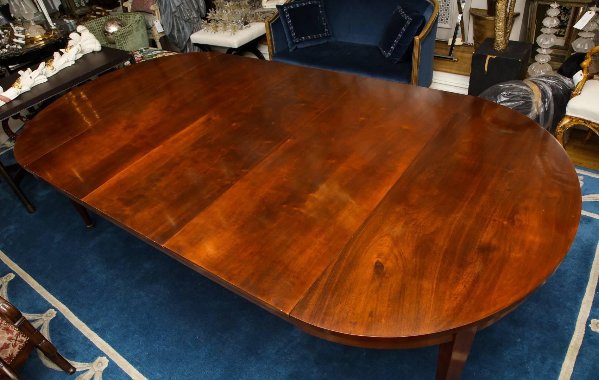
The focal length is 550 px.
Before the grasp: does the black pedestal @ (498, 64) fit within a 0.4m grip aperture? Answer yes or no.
Yes
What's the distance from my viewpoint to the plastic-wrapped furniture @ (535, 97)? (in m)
3.50
